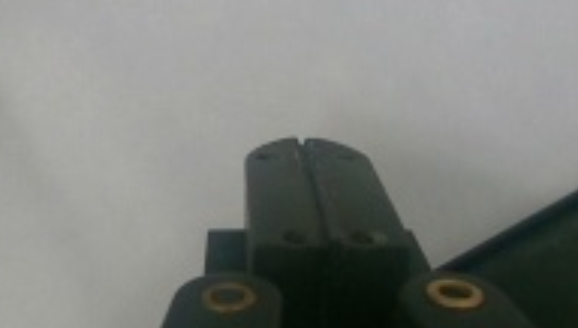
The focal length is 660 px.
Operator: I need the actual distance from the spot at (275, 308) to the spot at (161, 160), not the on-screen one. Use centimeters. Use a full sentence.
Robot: A straight line from the spot at (275, 308) to the spot at (161, 160) would be 6.7 cm long.
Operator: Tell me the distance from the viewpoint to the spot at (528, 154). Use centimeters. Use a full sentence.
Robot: The range from the camera to the spot at (528, 154) is 10.4 cm.
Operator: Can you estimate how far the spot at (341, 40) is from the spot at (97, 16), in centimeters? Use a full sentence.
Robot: The straight-line distance between the spot at (97, 16) and the spot at (341, 40) is 5.7 cm.
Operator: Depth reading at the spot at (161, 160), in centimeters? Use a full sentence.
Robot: Relative to the camera, the spot at (161, 160) sits at a depth of 12.7 cm.
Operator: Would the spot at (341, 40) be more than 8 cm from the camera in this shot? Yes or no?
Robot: yes
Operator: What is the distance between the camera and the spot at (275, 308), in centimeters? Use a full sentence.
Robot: The spot at (275, 308) has a depth from the camera of 6.6 cm.
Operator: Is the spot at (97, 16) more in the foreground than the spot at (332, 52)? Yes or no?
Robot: no
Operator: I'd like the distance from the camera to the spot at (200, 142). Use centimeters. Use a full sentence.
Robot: The depth of the spot at (200, 142) is 12.5 cm.
